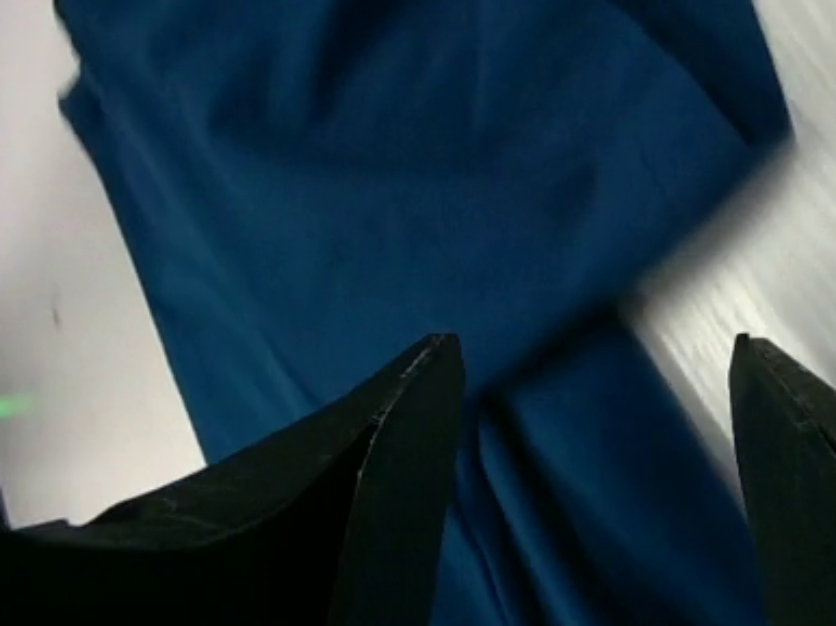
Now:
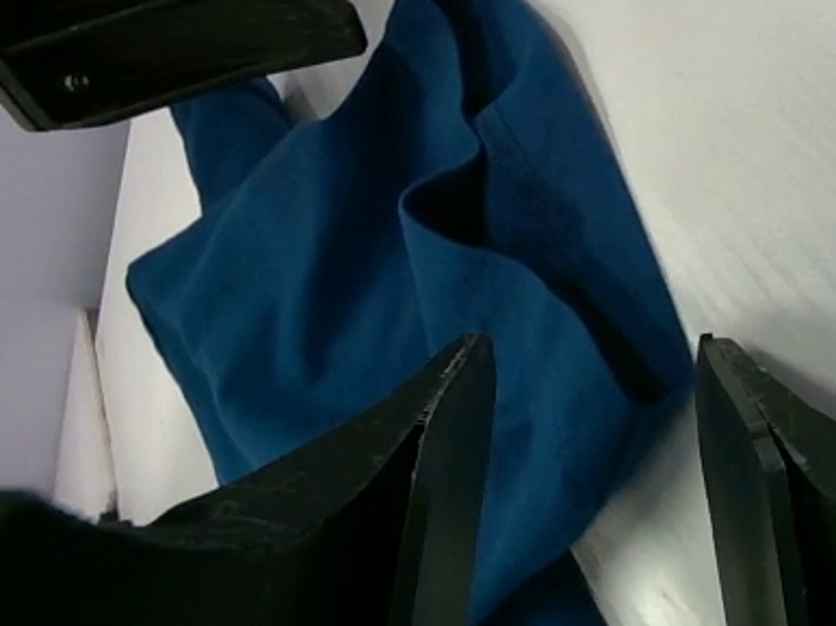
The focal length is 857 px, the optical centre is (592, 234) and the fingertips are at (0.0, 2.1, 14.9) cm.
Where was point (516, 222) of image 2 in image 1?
out of view
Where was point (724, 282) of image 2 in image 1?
[832, 43]
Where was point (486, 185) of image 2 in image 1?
out of view
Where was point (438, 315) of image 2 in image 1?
[508, 51]
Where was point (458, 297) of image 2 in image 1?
[536, 34]
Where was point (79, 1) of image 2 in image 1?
out of view
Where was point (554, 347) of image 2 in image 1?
[640, 91]
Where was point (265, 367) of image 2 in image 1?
[258, 100]
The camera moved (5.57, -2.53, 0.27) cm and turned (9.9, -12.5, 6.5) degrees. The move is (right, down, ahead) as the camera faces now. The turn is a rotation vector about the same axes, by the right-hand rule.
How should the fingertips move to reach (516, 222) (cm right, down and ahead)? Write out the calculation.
Same point in image 1: out of view, so can't triangulate
Depth by eye ~ 19.1 cm
Right of the camera = (x - centre x) * depth / focal length = (516 - 592) * 19.1 / 857 = -1.7 cm
Down from the camera = (y - centre y) * depth / focal length = (222 - 234) * 19.1 / 857 = -0.3 cm
From the fingertips = (right, down, depth) - fingertips = (-1.7, -0.3, 19.1) - (0.0, 2.1, 14.9) = (-1.7, -2.4, 4.2) cm
Between the fingers? no
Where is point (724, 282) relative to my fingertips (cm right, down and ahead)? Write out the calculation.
Same point in image 1: (832, 43)
Lens distortion: small
Without the rotation = (832, 43) rotated by (-9.9, 12.5, -6.5) degrees = (1023, 146)
Parallax in x = 1023 - 724 = 299 px
Pixels from centre = 1023 - 592 = 431 px
Depth = (focal length * move right - pixels from centre * move ahead) / parallax = (857 * 5.57 - 431 * 0.27) / 299 = (4773.49 - 116.37) / 299 = 4657.12 / 299 = 15.6 cm
Right of the camera = (x - centre x) * depth / focal length = (724 - 592) * 15.6 / 857 = 2.4 cm
Down from the camera = (y - centre y) * depth / focal length = (282 - 234) * 15.6 / 857 = 0.9 cm
From the fingertips = (right, down, depth) - fingertips = (2.4, 0.9, 15.6) - (0.0, 2.1, 14.9) = (2.4, -1.2, 0.7) cm
Between the fingers? maybe
